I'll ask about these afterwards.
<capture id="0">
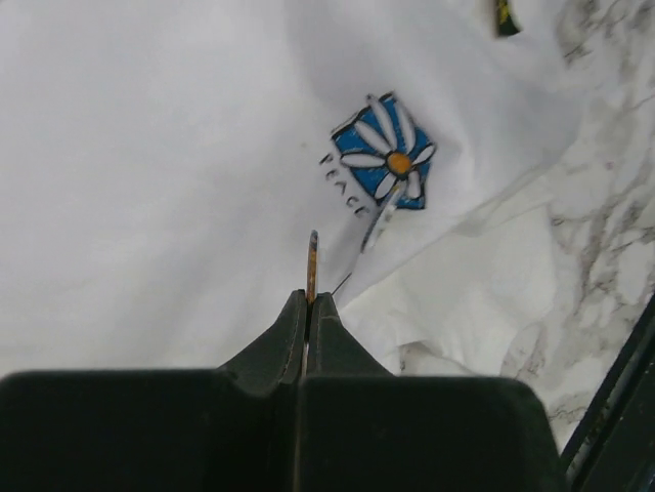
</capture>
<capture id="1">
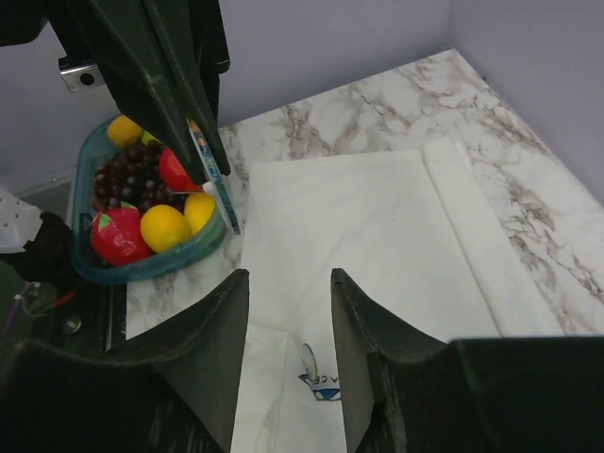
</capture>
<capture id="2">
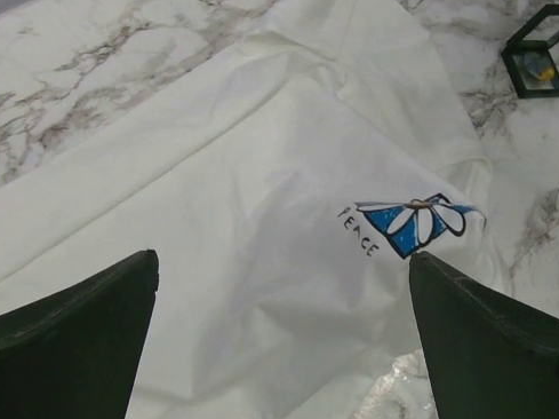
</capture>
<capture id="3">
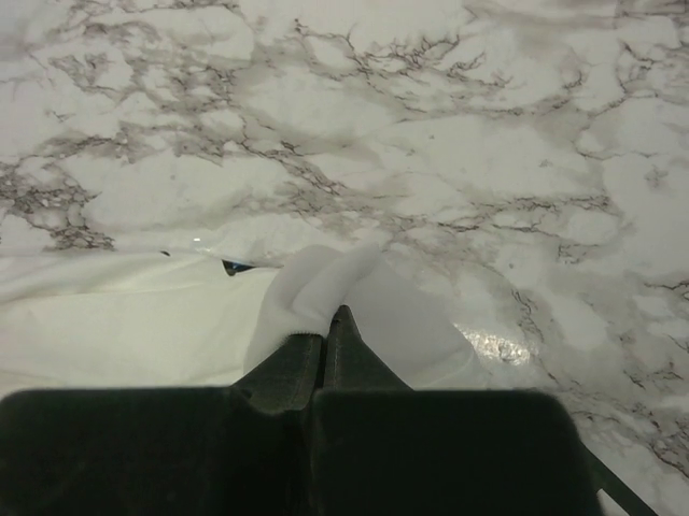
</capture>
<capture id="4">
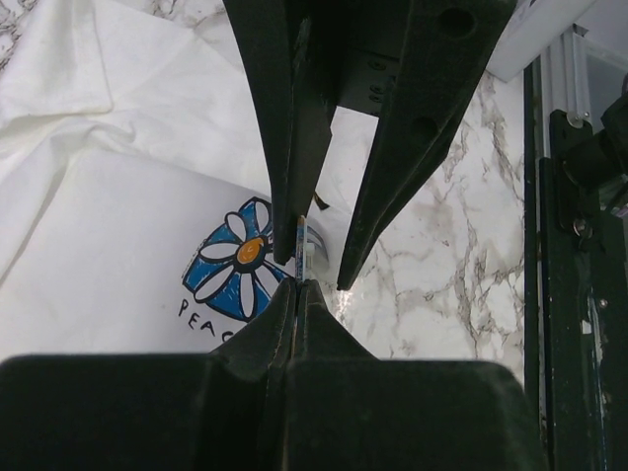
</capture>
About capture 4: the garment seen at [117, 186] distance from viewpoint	14 in.
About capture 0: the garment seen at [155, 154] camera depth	9 in.
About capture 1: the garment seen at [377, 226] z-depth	22 in.
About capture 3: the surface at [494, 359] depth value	12 in.
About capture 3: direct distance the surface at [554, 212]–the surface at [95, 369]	15 in.
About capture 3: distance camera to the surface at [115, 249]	15 in.
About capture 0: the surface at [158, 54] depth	9 in.
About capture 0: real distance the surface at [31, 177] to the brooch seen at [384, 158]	8 in.
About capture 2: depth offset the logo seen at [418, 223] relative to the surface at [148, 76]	-6 in.
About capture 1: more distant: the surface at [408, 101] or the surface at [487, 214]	The surface at [408, 101].
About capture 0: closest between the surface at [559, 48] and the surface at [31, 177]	The surface at [31, 177].
